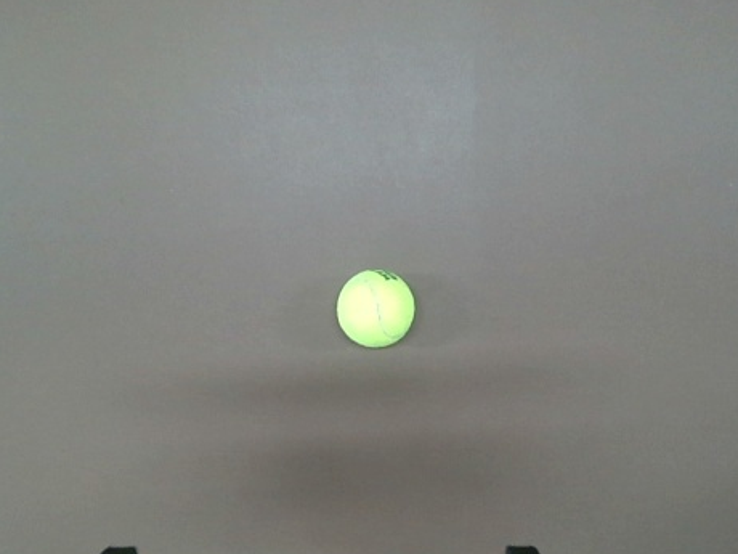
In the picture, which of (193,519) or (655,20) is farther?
(193,519)

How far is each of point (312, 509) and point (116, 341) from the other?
0.799ft

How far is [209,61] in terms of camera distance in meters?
0.551

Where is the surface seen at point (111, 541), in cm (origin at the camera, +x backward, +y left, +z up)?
(-58.7, 25.3, -26.0)

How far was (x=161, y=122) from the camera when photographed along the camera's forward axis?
1.822 ft

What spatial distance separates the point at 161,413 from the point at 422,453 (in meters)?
0.249

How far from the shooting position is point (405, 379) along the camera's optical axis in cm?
57.0

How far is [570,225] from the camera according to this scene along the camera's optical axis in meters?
0.556

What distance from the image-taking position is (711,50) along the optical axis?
542 millimetres

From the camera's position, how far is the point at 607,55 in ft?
1.784

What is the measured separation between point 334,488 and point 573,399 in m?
0.239

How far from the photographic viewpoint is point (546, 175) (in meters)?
0.553

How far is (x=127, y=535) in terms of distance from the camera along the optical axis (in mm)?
586

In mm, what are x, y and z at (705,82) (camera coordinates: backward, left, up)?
(-544, -287, 165)

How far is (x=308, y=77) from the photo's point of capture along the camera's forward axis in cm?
55.0

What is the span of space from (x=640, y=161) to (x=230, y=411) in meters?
0.432

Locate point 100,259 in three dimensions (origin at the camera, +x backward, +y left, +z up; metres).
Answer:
(-0.566, 0.245, 0.016)

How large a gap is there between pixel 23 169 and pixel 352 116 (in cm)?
30.0

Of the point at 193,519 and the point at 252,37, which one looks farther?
the point at 193,519

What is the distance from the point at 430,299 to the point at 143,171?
0.281 m
